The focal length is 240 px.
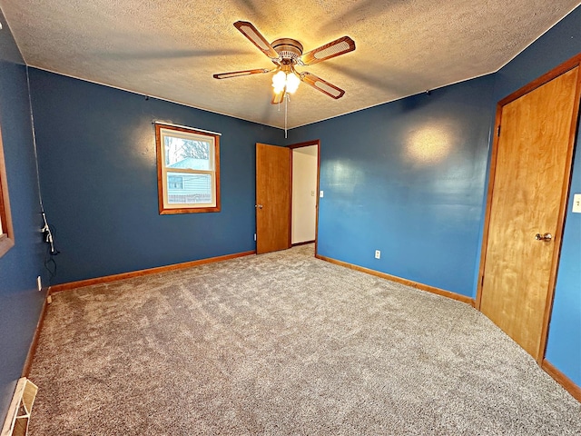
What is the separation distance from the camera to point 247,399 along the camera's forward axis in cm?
136

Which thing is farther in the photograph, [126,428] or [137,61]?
[137,61]

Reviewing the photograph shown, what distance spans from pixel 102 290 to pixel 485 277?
4163mm

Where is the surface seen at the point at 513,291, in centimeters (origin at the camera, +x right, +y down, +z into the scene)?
(187, 61, 200)

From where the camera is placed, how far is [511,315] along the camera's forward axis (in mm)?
2004

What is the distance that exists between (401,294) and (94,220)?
3777mm

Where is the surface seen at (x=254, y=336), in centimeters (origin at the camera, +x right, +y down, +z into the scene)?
(-29, 96, 194)

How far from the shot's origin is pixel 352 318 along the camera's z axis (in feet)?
7.36

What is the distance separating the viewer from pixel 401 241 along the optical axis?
316 cm

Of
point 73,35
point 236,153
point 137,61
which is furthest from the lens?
point 236,153

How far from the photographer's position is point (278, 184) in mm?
4633

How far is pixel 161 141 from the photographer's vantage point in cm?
328

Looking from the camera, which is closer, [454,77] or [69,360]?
[69,360]

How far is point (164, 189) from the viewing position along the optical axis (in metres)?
3.38

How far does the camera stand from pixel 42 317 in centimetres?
209

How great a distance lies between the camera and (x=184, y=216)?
360 cm

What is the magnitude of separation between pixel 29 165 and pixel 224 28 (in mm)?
2126

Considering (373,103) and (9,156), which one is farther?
(373,103)

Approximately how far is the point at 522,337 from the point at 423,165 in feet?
6.22

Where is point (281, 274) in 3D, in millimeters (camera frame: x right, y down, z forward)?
(-122, 802, 3373)

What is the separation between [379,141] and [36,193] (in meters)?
3.94

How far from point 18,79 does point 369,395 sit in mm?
3574

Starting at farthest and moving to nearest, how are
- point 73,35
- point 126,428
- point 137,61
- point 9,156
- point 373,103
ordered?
point 373,103, point 137,61, point 73,35, point 9,156, point 126,428
